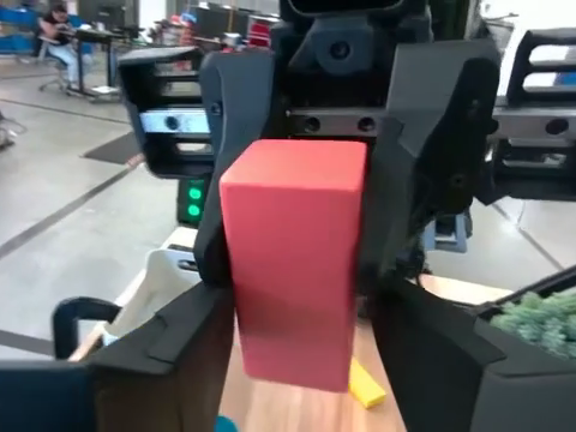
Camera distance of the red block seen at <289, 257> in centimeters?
around 9 centimetres
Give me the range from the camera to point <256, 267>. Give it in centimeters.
around 9 centimetres
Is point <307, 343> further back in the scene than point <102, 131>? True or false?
false
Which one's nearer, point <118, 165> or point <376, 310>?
point <376, 310>
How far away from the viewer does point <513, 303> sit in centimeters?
around 56 centimetres
